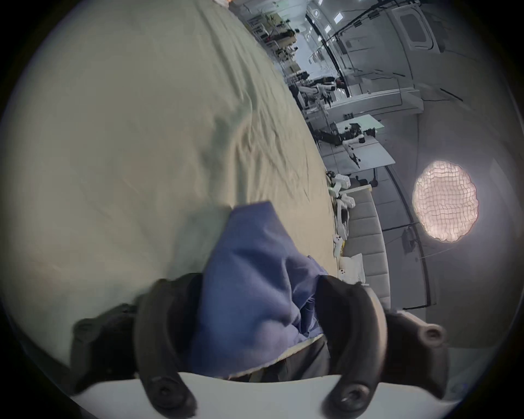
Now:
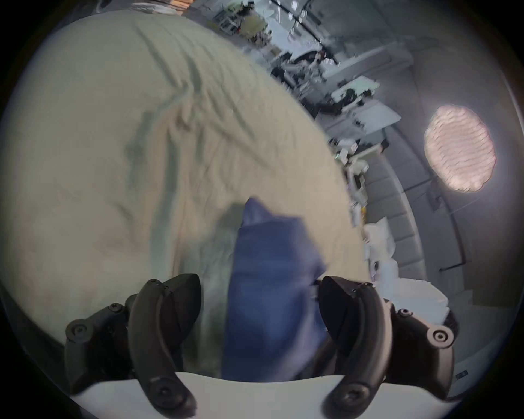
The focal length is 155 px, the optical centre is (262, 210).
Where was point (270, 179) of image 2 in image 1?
[293, 209]
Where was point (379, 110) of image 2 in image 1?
[376, 150]
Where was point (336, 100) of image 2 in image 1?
[340, 132]
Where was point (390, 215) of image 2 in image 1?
[366, 252]
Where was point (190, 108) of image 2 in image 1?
[250, 128]
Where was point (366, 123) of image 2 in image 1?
[362, 160]
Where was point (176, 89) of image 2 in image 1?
[240, 101]
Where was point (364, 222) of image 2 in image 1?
[341, 254]
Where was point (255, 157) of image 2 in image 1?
[286, 187]
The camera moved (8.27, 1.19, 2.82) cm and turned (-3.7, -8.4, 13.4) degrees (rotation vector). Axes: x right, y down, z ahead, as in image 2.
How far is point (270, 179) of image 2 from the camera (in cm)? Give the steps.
Match in image 1: (293, 209)
Lens distortion: small
Without the rotation = (293, 209) rotated by (3.7, 8.4, -13.4) degrees = (315, 189)
Disparity in x = 315 − 270 = 45 px
Pixels from centre = 315 − 262 = 53 px
Depth = (focal length × move right − pixels from centre × move ahead) / disparity = (155 × 8.27 − 53 × 2.82) / 45 = (1281.85 − 149.46) / 45 = 1132.39 / 45 = 25.2 cm
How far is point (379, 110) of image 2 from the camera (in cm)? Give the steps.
Match in image 1: (376, 150)
Lens distortion: too large to triangulate
Estimated depth ≈ 210.8 cm
